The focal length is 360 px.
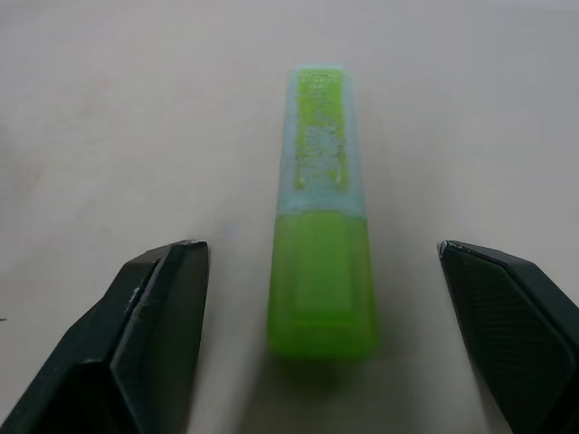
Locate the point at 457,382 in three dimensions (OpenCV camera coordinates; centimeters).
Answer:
(4.0, 3.8, 8.2)

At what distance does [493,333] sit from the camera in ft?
0.243

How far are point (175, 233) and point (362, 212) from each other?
0.054 meters

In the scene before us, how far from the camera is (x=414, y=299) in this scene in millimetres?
93

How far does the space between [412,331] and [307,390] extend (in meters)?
0.030

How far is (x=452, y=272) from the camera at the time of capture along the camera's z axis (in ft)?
0.287

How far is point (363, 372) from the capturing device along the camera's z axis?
82 mm

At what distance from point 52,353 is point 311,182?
0.065 metres

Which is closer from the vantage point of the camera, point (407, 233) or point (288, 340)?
point (288, 340)

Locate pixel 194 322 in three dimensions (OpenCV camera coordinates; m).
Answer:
(-0.020, 0.023, 0.079)

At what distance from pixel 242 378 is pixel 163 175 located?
0.071 metres

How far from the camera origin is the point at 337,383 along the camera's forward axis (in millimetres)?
80

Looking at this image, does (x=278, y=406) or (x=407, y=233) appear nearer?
(x=278, y=406)

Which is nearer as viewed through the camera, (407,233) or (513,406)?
(513,406)

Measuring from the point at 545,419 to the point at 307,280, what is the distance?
1.91 inches

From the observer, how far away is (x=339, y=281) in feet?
0.244

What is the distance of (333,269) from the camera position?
0.076 metres

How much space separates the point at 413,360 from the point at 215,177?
79mm

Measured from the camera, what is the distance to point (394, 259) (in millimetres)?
100

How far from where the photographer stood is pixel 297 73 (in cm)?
12.6

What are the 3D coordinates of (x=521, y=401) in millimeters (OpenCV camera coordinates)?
(45, 35, 67)
